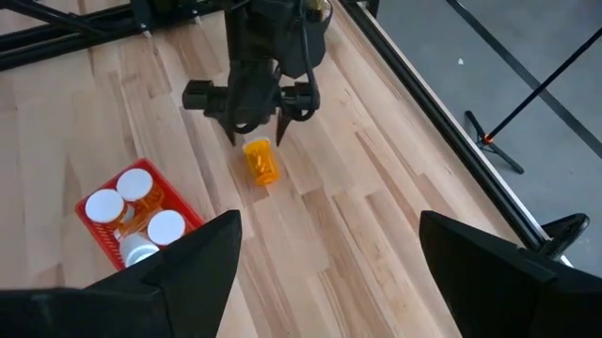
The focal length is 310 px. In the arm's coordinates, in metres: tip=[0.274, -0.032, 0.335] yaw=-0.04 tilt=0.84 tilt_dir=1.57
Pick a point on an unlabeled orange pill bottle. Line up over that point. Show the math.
Unlabeled orange pill bottle: at (258, 146)
Spot straight below the gripper: (322, 299)
Error right in the picture ~ -0.097 m
Error up in the picture ~ 0.215 m
Picture right, in the arm's axes = (cos(yaw), sin(yaw)) = (cos(-0.04), sin(-0.04)) = (0.999, -0.040)
Picture up, in the arm's axes = (-sin(yaw), cos(yaw)) = (0.040, 0.999)
Move = error right * picture right + error up * picture up = -0.097 * (0.999, -0.040) + 0.215 * (0.040, 0.999) = (-0.088, 0.219) m
Target = tip + move = (0.274, -0.032) + (-0.088, 0.219) = (0.186, 0.187) m
Length of the move = sqrt((-0.088)**2 + 0.219**2) = 0.236 m
Already lined up (within 0.02 m)? 0.236 >= 0.02, so no
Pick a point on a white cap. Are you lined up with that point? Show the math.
White cap: at (134, 182)
Spot straight below the gripper: (322, 299)
Error right in the picture ~ -0.231 m
Error up in the picture ~ 0.123 m
Picture right, in the arm's axes = (cos(yaw), sin(yaw)) = (cos(-0.04), sin(-0.04)) = (0.999, -0.040)
Picture up, in the arm's axes = (-sin(yaw), cos(yaw)) = (0.040, 0.999)
Move = error right * picture right + error up * picture up = -0.231 * (0.999, -0.040) + 0.123 * (0.040, 0.999) = (-0.226, 0.132) m
Target = tip + move = (0.274, -0.032) + (-0.226, 0.132) = (0.048, 0.100) m
Length of the move = sqrt((-0.226)**2 + 0.132**2) = 0.262 m
Lined up (within 0.02 m)? 0.262 >= 0.02, so no
